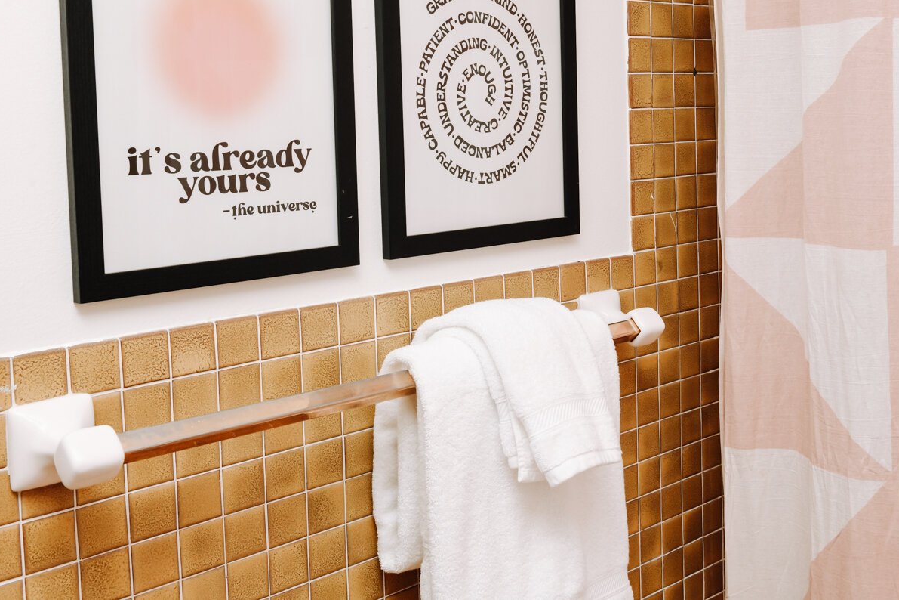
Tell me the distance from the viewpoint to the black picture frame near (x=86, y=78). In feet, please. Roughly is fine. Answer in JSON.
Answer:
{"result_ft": 4}
